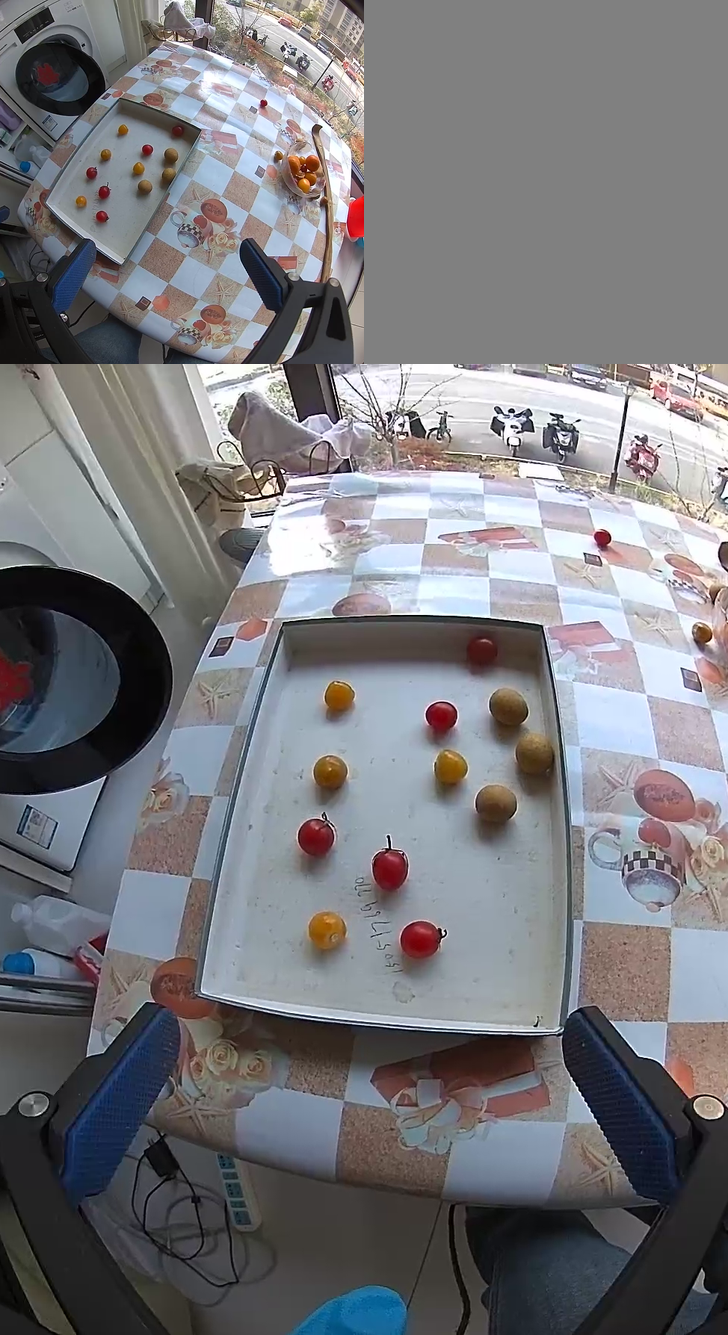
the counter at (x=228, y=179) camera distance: 0.332 m.
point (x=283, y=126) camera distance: 0.388 m.
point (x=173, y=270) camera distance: 0.274 m.
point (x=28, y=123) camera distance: 0.653 m.
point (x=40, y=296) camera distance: 0.045 m.
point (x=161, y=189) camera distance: 0.315 m.
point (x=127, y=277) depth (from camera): 0.262 m.
